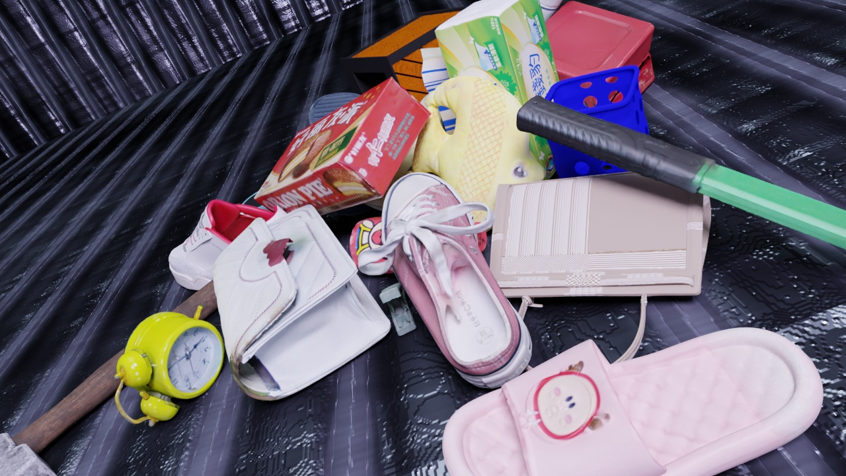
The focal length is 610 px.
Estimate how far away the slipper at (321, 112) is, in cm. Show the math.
Opposite edges: (338, 92), (344, 214)
Physical size across the view ≈ 17.6 cm
Size in pixels = √((344 − 338)² + (214 − 92)²) = 122 px
Depth = focal length × physical size / size in pixels = 610 × 17.6 / 122 = 88.0 cm
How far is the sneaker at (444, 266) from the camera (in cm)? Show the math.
Opposite edges: (384, 197), (531, 351)
Physical size across the view ≈ 17.3 cm
Size in pixels = √((531 − 384)² + (351 − 197)²) = 213 px
Depth = focal length × physical size / size in pixels = 610 × 17.3 / 213 = 49.5 cm
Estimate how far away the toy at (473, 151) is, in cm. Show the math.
Opposite edges: (413, 153), (550, 154)
Physical size across the view ≈ 14.1 cm
Size in pixels = √((550 − 413)² + (154 − 153)²) = 137 px
Depth = focal length × physical size / size in pixels = 610 × 14.1 / 137 = 62.8 cm
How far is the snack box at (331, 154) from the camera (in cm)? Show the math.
Opposite edges: (265, 207), (426, 111)
Physical size across the view ≈ 21.0 cm
Size in pixels = √((426 − 265)² + (207 − 111)²) = 187 px
Depth = focal length × physical size / size in pixels = 610 × 21.0 / 187 = 68.5 cm
